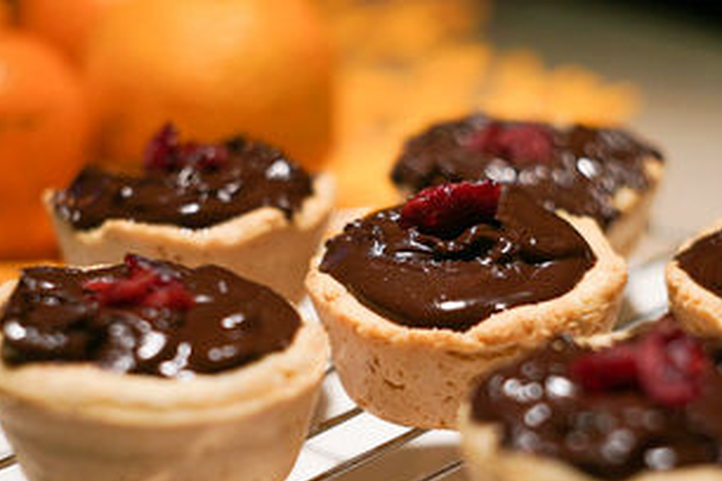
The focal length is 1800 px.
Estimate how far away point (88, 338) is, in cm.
35.7
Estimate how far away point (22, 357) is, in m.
0.358
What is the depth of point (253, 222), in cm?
44.8
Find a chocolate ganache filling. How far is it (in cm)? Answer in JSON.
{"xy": [635, 404], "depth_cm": 32.7}
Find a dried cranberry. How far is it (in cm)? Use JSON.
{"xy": [647, 366], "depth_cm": 32.9}
